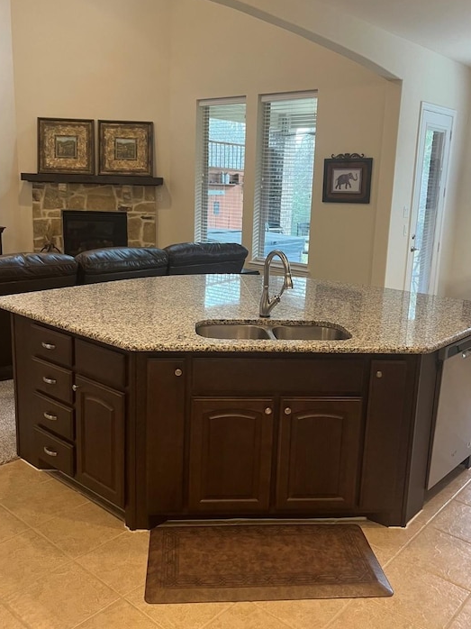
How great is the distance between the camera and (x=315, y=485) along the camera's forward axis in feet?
8.52

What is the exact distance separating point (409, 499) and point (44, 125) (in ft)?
21.2

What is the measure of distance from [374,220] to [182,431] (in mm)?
3887

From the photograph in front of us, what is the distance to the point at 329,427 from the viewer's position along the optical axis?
2.53m

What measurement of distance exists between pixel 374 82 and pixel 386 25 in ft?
2.75

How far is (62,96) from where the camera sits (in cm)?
729

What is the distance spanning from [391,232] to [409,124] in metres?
1.02

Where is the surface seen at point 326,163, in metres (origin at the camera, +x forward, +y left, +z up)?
(5.97, -0.94, 1.55)

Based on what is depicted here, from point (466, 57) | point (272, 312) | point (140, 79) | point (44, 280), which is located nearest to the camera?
point (272, 312)

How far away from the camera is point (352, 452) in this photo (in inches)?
101

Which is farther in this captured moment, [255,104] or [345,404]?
[255,104]

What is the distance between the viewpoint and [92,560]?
2.37 metres

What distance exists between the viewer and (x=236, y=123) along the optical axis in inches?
268

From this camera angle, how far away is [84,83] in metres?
7.30

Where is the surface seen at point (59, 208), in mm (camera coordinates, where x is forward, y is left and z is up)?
(7457, 2256, 1360)

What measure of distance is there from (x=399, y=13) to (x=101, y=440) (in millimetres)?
3840

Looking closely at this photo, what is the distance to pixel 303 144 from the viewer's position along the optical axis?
626 cm

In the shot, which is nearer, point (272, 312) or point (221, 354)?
point (221, 354)

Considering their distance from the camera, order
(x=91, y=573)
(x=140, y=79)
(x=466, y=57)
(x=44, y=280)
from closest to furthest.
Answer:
(x=91, y=573), (x=44, y=280), (x=466, y=57), (x=140, y=79)

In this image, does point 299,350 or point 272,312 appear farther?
point 272,312

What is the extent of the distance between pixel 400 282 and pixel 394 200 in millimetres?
889

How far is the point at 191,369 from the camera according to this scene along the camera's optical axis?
7.82ft

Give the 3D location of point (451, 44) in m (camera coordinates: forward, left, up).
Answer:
(5.25, -1.97, 2.46)
